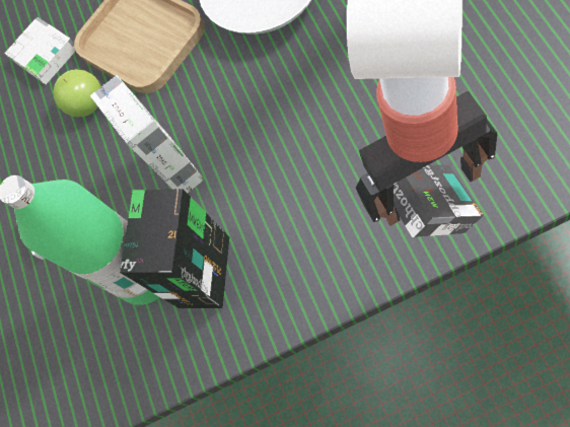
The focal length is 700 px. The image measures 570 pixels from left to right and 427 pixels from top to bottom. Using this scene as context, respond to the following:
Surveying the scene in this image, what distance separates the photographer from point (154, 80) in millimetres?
1077

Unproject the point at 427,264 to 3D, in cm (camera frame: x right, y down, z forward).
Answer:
(18.2, 6.5, 89.4)

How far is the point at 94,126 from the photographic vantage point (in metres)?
1.100

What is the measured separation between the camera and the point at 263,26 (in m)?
1.078

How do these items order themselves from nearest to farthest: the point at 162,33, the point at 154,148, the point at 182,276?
the point at 182,276 → the point at 154,148 → the point at 162,33

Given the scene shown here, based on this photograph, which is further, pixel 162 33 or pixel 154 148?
pixel 162 33

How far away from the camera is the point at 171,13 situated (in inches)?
44.84

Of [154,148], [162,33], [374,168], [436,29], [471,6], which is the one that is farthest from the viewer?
[162,33]

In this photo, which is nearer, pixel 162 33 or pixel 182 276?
pixel 182 276

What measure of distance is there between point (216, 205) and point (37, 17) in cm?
47.8

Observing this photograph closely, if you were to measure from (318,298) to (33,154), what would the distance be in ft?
1.708

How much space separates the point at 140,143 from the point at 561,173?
1.755 ft

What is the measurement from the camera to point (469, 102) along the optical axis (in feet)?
1.906

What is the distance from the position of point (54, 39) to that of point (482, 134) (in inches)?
31.57

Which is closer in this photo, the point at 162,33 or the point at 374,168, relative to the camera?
the point at 374,168

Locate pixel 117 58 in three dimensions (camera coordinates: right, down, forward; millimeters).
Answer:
(-270, -250, 1133)

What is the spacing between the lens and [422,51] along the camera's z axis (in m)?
0.432

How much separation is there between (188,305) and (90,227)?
21.6 cm

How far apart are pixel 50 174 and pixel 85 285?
0.198m

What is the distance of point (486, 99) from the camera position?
955 mm

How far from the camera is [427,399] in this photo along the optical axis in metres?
1.652

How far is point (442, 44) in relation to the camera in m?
0.426

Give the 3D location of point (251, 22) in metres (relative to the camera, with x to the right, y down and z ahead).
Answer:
(-0.053, -0.297, 1.091)
